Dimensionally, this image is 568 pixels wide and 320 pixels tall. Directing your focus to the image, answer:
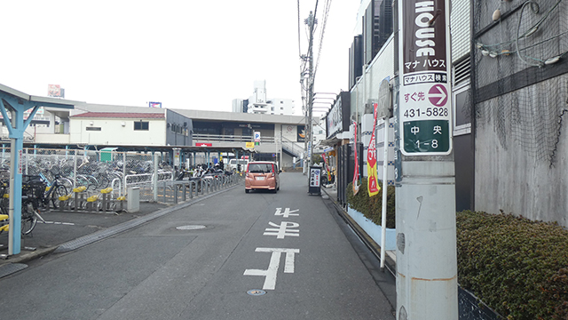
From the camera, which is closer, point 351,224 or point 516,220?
point 516,220

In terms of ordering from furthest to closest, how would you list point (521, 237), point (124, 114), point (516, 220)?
point (124, 114), point (516, 220), point (521, 237)

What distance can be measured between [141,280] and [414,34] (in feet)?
15.8

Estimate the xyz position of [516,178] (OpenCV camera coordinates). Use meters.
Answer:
(3.11, 0.24, 4.95)

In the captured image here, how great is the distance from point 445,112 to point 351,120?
15.6 metres

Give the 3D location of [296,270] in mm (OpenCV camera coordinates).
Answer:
(209, 1795, 5984)

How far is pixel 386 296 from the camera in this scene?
4.91 metres

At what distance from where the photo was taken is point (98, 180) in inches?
685

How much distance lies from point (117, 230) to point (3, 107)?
4.06 meters

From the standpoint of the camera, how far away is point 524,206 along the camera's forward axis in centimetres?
475

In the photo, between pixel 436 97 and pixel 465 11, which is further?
pixel 465 11

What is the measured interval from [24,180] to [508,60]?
12.8 metres

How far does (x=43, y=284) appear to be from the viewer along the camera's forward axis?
5191 mm

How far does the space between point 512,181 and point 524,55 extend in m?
1.67

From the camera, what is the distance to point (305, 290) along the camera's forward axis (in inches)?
199

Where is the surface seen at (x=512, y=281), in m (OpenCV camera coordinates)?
(1.84, 0.97, 2.96)

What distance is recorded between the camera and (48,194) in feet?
37.9

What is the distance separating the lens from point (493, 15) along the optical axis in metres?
5.47

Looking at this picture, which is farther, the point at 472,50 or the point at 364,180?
the point at 364,180

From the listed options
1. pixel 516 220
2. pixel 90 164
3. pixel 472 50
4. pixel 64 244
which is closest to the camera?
pixel 516 220

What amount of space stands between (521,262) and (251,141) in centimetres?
5687

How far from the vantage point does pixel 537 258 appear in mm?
2844

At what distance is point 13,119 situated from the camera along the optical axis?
6.50 m
